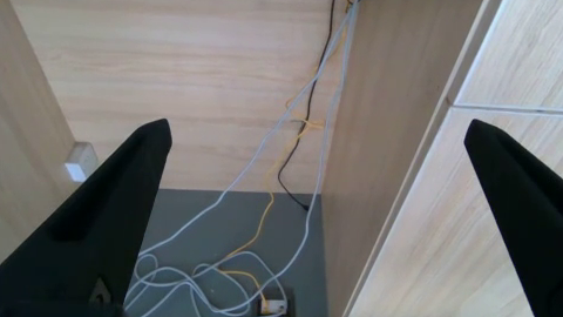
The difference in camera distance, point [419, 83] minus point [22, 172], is -44 centimeters.
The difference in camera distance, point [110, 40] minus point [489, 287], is 22 centimeters.
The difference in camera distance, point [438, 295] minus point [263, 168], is -50 centimeters.
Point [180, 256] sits 116 centimeters from the camera.
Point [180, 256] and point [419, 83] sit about 91 centimeters from each other.
